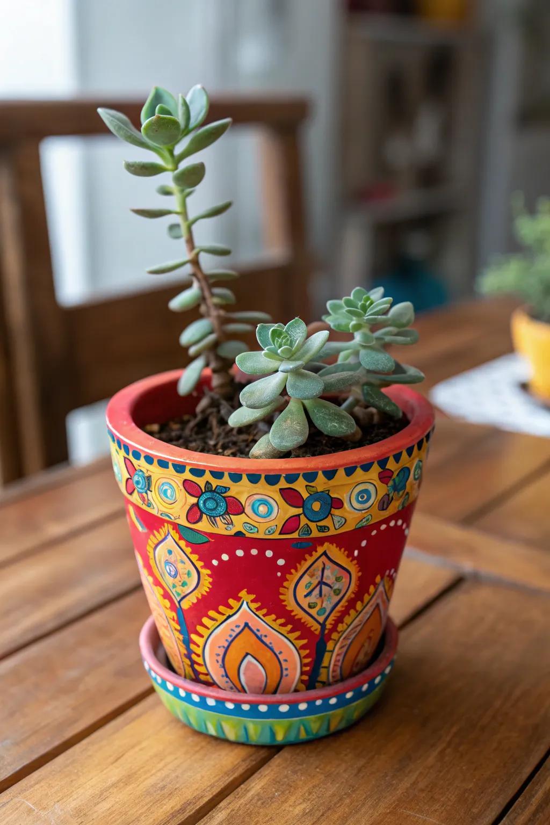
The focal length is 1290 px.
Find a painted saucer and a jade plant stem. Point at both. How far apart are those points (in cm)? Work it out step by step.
Painted saucer: pixel (266, 708), depth ≈ 51.6 cm
Jade plant stem: pixel (207, 298), depth ≈ 55.5 cm
Gap in the image plane ≈ 17.0 cm
Depth gap = 55.5 - 51.6 = 3.9 cm
Total distance = √(gap in the image plane² + depth gap²) = √(17.0² + 3.9²) = 17.4 cm
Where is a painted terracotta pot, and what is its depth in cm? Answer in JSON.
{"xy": [266, 546], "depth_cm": 48.7}
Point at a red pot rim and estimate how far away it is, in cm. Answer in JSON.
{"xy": [262, 466], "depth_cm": 47.5}
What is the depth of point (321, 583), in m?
0.498
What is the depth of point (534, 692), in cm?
55.9
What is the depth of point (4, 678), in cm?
56.9
